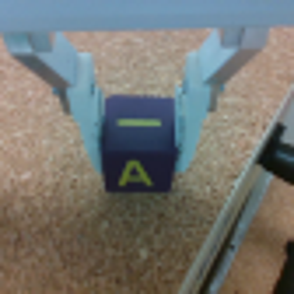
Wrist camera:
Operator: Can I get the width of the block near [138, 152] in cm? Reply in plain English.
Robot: Around 3.4 centimetres, I'd say.
